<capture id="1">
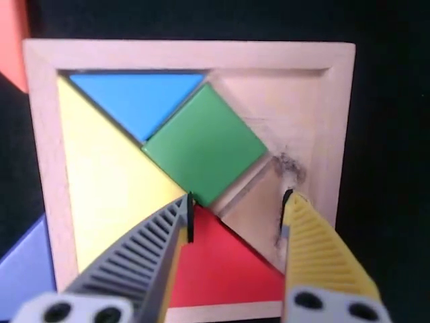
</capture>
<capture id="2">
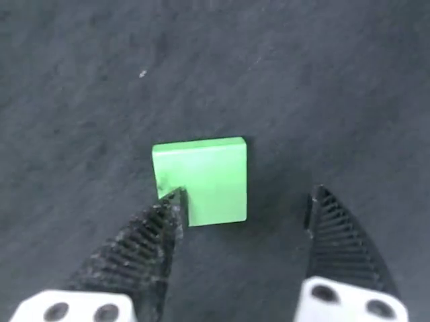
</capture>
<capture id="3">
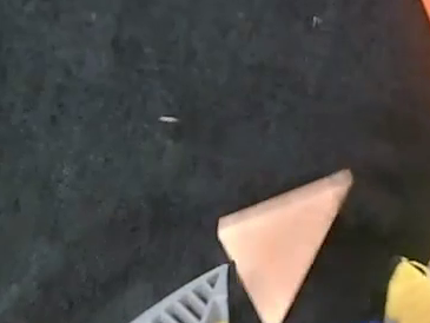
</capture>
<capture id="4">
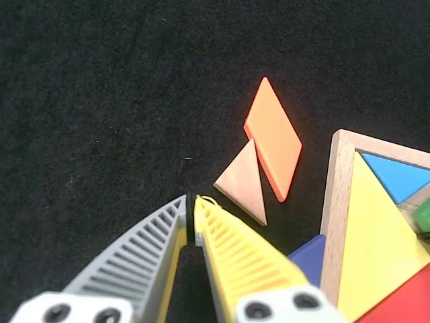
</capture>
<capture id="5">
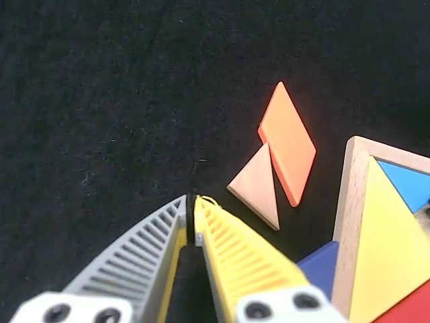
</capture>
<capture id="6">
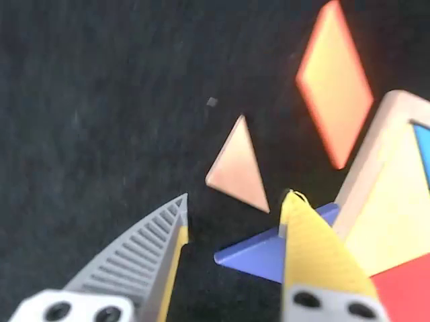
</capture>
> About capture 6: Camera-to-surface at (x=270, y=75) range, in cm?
Around 14.2 cm.
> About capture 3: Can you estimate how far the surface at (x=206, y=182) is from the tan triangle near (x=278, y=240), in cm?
Around 2.4 cm.
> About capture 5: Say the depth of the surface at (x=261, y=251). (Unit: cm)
Around 9.7 cm.
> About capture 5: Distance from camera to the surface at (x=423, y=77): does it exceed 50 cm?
No.
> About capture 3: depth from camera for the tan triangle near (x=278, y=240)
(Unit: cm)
Around 13.7 cm.
